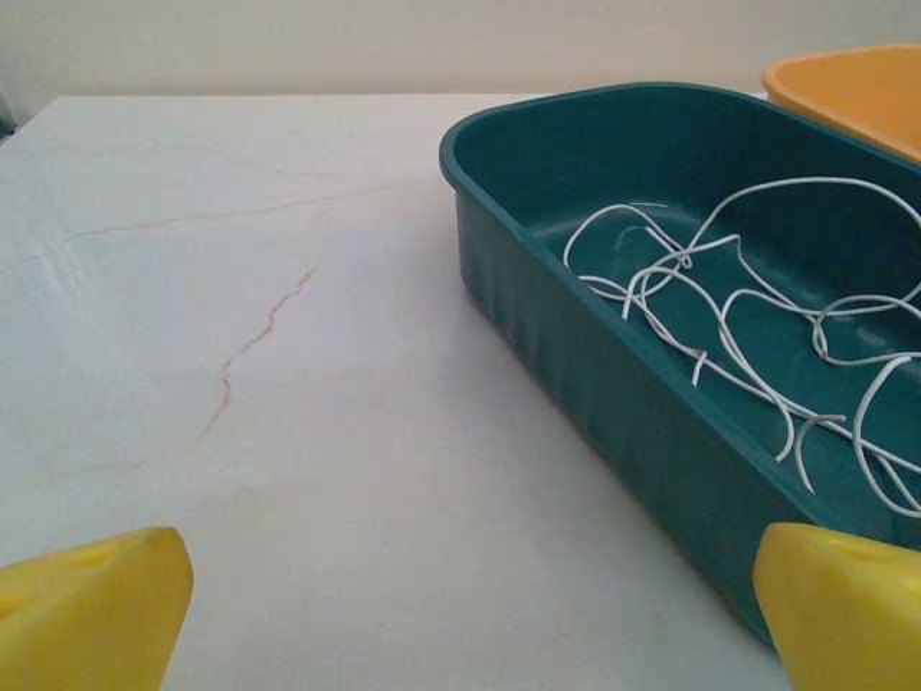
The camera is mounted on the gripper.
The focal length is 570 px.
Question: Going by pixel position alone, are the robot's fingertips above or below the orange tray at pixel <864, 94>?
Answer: below

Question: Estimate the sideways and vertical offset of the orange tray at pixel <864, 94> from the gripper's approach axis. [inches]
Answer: right 9.3 inches, up 2.4 inches

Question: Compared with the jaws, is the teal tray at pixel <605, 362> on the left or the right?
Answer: right

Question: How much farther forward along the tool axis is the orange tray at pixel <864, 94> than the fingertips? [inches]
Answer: 11.8 inches

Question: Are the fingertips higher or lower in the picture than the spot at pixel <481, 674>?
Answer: higher

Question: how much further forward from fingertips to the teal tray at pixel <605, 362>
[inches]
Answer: 2.7 inches

